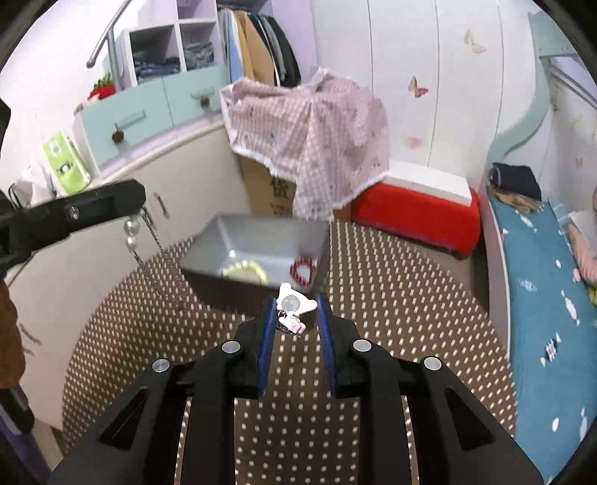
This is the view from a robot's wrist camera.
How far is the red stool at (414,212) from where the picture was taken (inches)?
I'd estimate 44.8 in.
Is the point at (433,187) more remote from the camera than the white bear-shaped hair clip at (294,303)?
yes
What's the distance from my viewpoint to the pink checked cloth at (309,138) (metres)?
Maybe 0.738 m.
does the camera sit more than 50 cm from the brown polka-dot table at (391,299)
no
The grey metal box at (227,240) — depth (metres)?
It's about 0.308 m away.
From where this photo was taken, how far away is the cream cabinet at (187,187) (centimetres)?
The depth is 87.8 cm.
